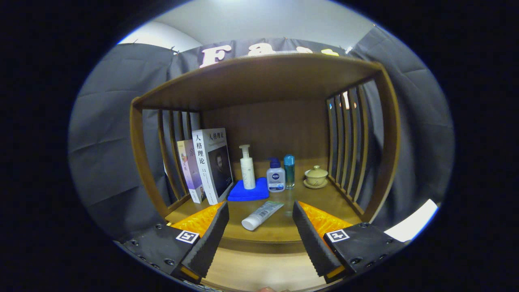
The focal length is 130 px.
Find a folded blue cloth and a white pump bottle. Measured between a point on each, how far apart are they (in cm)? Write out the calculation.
Folded blue cloth: at (248, 192), depth ~ 41.3 cm
White pump bottle: at (247, 167), depth ~ 44.3 cm
Gap in the image plane ~ 9.2 cm
Depth gap = 44.3 - 41.3 = 3.0 cm
Total distance = sqrt(gap in the image plane**2 + depth gap**2) = sqrt(9.2**2 + 3.0**2) = 9.7 cm
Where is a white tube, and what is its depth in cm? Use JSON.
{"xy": [261, 215], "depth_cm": 27.9}
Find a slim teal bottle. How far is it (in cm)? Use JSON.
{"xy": [289, 170], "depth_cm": 43.6}
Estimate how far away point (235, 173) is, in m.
0.56
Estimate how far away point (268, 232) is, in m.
0.25
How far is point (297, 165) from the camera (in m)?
0.53
